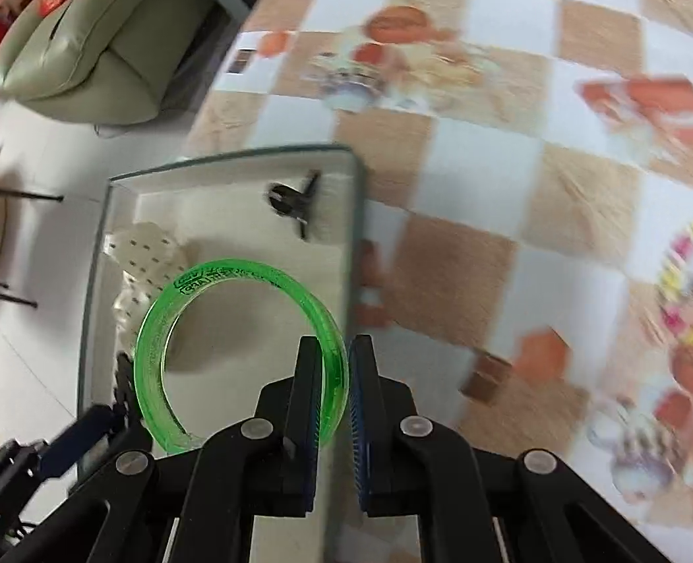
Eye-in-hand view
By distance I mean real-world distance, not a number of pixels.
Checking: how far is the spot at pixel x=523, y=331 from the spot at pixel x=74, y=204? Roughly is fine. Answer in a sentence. The spot at pixel x=523, y=331 and the spot at pixel x=74, y=204 are 1561 millimeters apart.
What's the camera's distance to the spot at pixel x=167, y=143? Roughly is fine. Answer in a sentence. The spot at pixel x=167, y=143 appears at a camera distance of 1102 millimeters.
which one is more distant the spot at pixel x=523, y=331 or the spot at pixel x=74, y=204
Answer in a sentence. Out of the spot at pixel x=523, y=331 and the spot at pixel x=74, y=204, the one further from the camera is the spot at pixel x=74, y=204.
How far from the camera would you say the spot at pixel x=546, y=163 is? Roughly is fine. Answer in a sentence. The spot at pixel x=546, y=163 appears at a camera distance of 205 millimeters.
